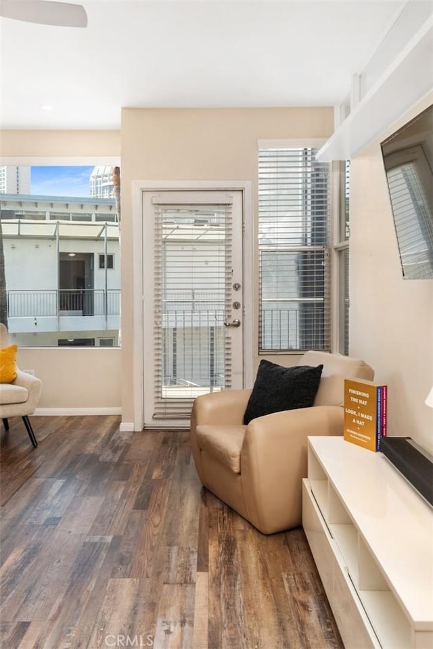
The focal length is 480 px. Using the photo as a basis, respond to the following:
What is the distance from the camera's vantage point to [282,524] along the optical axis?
233cm

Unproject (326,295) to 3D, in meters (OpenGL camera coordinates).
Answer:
(0.96, 0.26, -4.17)

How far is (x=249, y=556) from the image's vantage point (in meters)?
2.15

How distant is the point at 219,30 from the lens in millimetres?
2900

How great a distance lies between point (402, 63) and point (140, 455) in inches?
116

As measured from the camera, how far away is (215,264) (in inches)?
164

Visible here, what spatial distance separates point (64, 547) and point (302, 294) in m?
2.77

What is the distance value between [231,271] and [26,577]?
2792 millimetres

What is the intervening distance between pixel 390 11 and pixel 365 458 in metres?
2.46

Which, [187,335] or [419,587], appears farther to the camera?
[187,335]

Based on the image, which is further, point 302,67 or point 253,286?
point 253,286

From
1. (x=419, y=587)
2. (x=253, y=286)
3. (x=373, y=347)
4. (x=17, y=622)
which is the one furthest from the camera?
(x=253, y=286)

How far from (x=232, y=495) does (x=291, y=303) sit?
81.5 inches

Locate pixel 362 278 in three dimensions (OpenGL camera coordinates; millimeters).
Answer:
(960, 299, -3125)

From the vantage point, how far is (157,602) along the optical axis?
1829mm

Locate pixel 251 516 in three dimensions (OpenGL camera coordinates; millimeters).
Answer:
(174, -962, -2385)

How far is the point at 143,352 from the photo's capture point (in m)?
4.20

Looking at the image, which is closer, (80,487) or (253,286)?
(80,487)

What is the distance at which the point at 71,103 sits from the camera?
4.00 m

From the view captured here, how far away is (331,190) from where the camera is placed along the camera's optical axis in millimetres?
4121

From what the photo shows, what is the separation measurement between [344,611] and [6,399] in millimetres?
2980

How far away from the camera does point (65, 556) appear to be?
217 cm

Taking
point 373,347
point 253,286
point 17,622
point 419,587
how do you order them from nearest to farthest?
point 419,587, point 17,622, point 373,347, point 253,286
